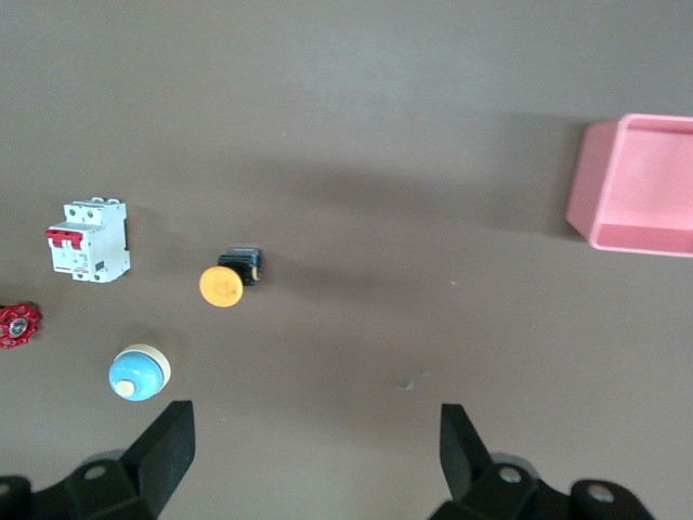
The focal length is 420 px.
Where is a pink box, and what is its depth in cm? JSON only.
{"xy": [631, 195], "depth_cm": 40.4}
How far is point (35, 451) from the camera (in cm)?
55.4
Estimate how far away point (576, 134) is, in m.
0.392
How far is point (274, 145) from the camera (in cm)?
41.1
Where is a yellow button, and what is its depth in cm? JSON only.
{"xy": [220, 282], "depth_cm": 37.7}
